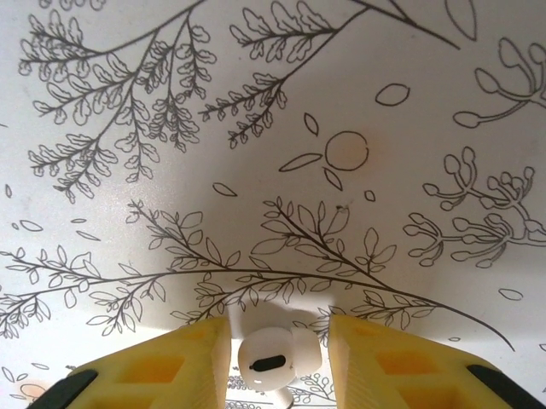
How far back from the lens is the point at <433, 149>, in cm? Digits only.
6.8
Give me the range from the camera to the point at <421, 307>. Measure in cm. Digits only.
8.8
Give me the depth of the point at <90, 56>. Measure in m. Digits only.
0.063
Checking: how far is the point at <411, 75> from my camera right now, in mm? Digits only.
62
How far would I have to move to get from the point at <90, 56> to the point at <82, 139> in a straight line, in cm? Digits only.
1.7
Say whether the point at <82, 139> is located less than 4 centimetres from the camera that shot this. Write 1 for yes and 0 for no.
0
